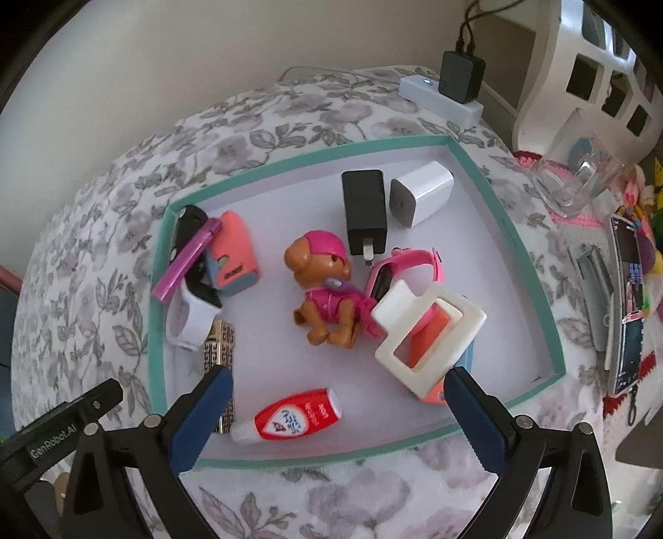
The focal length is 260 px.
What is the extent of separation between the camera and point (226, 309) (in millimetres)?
189

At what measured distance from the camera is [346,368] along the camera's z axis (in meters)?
0.164

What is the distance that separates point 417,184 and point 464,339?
0.109m

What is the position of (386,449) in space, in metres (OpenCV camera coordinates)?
(0.028, 0.088, 0.121)

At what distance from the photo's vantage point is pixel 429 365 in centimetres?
10.9

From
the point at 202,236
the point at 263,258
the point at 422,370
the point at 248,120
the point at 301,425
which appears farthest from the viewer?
the point at 248,120

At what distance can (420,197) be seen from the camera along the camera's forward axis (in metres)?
0.159

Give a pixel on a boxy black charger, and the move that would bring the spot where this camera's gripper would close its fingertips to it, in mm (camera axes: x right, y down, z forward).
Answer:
(365, 207), offset (18, -92, 31)

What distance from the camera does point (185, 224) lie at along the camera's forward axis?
19.3cm

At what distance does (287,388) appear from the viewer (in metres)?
0.163

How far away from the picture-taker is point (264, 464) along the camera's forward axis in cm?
12.5

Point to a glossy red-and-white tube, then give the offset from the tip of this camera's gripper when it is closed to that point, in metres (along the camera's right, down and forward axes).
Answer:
(289, 419), offset (-0.029, 0.040, 0.008)

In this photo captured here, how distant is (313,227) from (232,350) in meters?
0.117

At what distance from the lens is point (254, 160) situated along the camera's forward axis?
254 millimetres

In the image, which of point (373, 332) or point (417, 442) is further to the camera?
point (373, 332)

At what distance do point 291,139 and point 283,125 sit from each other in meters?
0.039

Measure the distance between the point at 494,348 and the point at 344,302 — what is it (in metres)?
0.115

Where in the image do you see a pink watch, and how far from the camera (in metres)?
[406,265], 0.168 metres

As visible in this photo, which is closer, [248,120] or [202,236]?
[202,236]

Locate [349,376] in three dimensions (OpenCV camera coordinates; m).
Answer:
(0.009, 0.056, 0.162)
